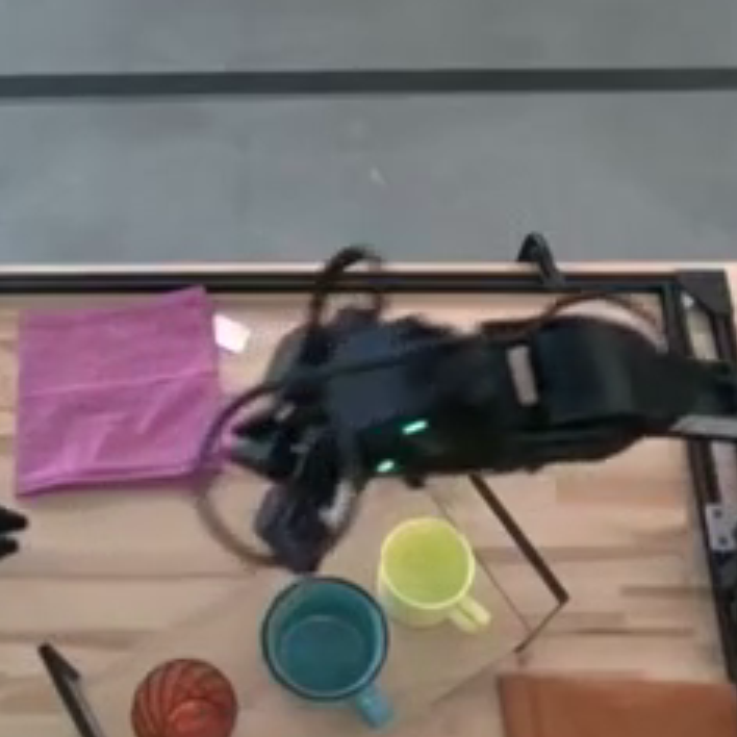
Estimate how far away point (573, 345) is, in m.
0.536
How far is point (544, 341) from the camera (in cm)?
54.5
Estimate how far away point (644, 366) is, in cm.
54.7
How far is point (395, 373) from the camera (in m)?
0.507
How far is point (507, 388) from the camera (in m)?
0.534
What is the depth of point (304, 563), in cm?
59.4
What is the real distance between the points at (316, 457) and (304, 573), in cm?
7.5
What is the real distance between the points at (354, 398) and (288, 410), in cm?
5.7
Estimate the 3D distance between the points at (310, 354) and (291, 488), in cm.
8.0
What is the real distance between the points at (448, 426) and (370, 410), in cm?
4.5
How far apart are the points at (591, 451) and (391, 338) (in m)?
0.124
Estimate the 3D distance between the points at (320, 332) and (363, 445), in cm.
7.2
